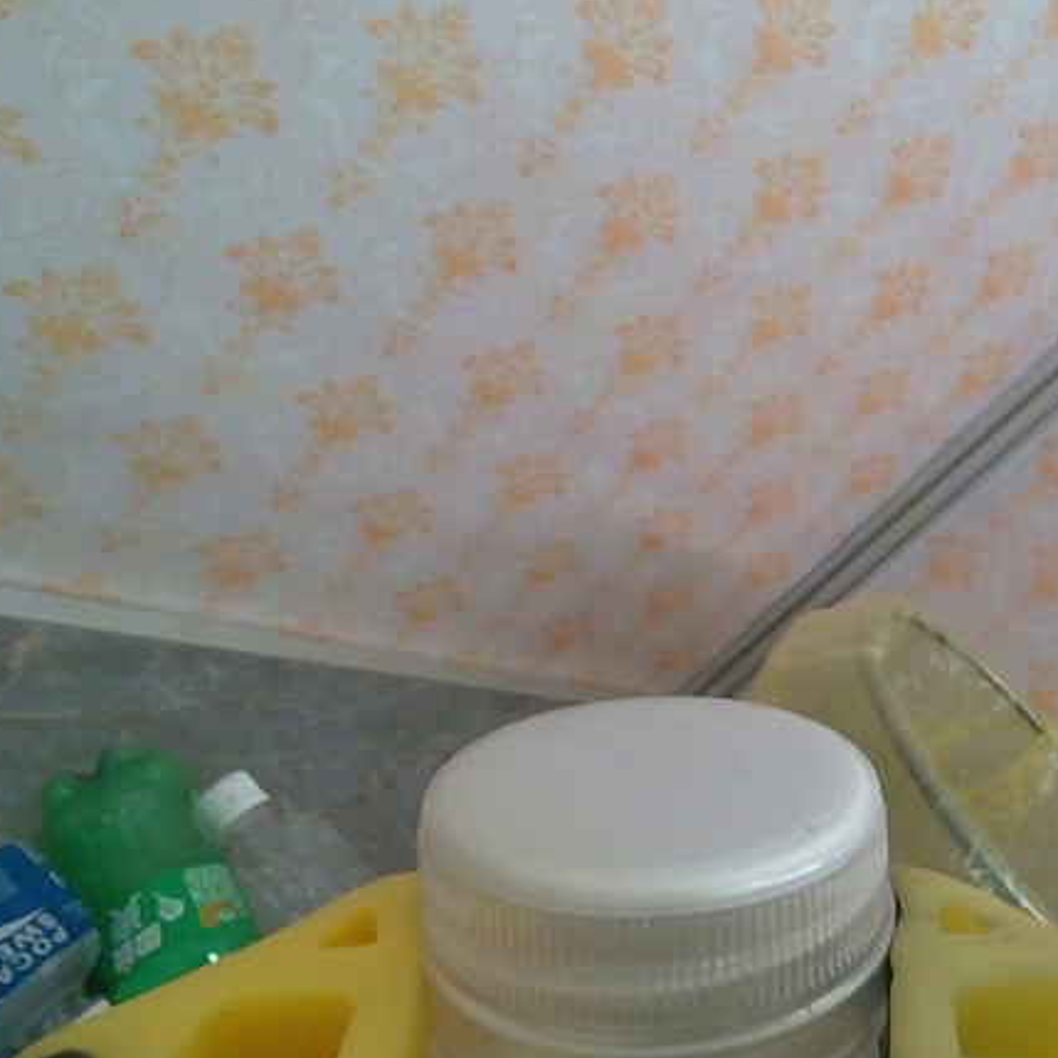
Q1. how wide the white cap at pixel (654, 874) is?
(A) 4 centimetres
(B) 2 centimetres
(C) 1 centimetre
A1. (A) 4 centimetres

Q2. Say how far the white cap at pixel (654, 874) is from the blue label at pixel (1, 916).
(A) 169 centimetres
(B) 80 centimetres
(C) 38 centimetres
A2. (C) 38 centimetres

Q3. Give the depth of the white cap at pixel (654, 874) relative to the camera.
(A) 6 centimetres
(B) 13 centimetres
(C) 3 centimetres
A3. (A) 6 centimetres

